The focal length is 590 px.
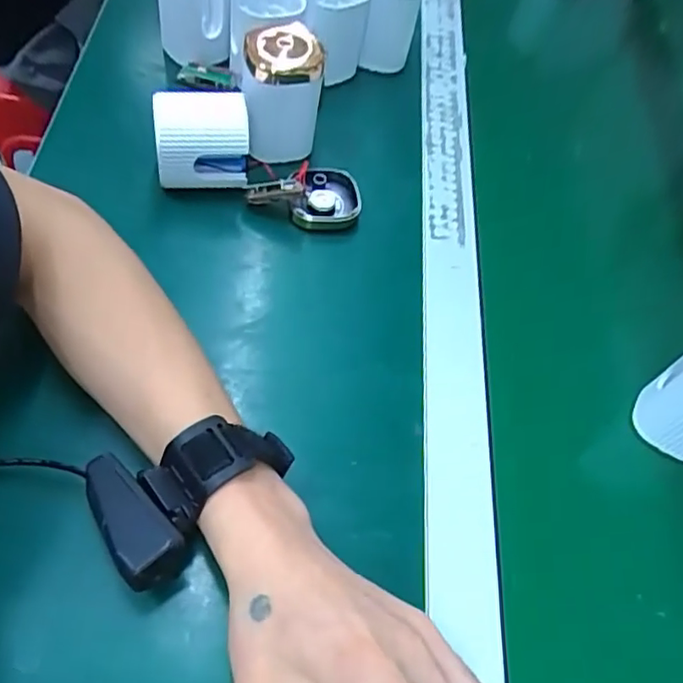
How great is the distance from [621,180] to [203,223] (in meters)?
0.76

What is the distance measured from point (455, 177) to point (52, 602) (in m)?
0.43

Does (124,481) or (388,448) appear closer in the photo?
(124,481)

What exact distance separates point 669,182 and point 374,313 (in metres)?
0.76

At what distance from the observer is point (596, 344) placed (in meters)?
1.14

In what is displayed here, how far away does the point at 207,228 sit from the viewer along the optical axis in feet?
1.48

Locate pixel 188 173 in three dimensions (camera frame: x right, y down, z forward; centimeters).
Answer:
(-11.2, -11.6, 44.4)

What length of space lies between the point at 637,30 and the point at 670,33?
0.04 meters

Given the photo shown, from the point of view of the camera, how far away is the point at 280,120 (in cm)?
49.3

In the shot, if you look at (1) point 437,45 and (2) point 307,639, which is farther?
(1) point 437,45

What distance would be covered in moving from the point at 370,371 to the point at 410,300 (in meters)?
0.06

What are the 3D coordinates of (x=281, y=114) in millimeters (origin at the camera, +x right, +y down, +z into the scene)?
(-49, -165, 485)

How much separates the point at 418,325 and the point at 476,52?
547 millimetres

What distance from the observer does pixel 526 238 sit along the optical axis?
1087mm

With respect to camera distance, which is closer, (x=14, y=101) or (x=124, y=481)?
(x=124, y=481)

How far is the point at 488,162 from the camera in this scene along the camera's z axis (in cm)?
98.9

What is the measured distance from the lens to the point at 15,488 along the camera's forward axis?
30.2cm

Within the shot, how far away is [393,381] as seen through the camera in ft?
1.25

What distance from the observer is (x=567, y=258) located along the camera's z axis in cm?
109.1

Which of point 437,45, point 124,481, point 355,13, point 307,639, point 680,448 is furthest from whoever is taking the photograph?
point 437,45

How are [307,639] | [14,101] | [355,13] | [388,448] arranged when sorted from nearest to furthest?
[307,639]
[388,448]
[355,13]
[14,101]

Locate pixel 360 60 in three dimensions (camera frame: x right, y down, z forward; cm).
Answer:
(1.2, -24.0, 58.5)

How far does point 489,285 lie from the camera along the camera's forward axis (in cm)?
117.1
